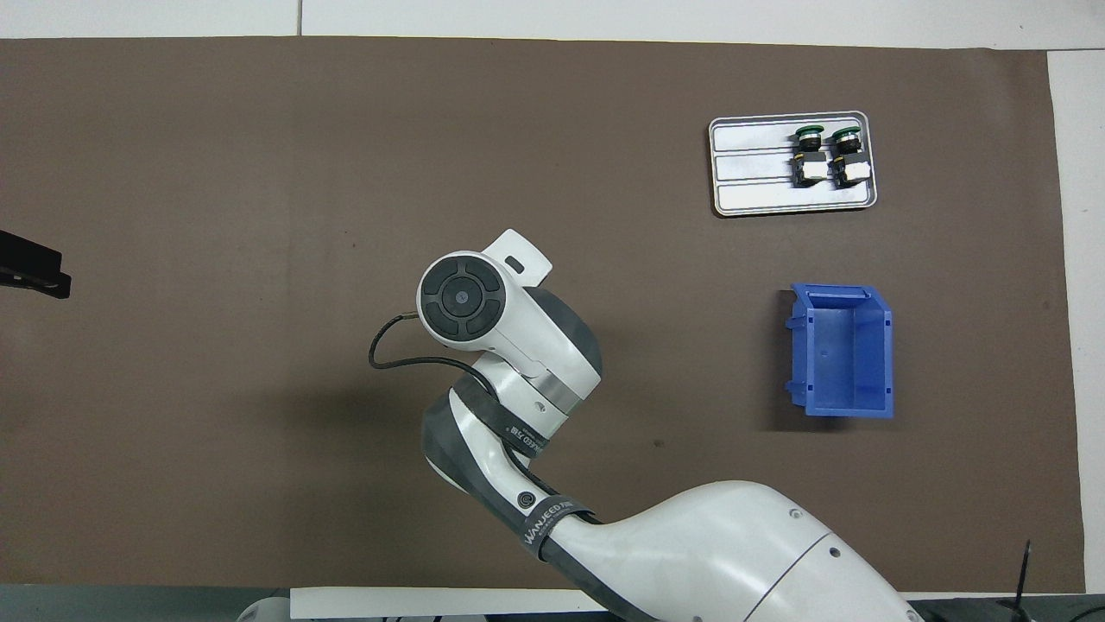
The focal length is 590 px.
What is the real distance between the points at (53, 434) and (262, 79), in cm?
58.9
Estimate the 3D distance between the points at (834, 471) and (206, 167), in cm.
101.2
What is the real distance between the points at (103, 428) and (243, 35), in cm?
60.5
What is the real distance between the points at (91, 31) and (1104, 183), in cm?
152.9
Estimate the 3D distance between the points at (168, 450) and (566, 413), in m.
0.646
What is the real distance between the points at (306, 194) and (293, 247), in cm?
8.0
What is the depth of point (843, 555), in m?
0.361
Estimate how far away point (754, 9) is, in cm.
89.6
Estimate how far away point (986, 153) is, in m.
0.878
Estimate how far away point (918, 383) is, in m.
0.846
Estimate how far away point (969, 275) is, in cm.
85.5
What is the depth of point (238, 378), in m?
0.841
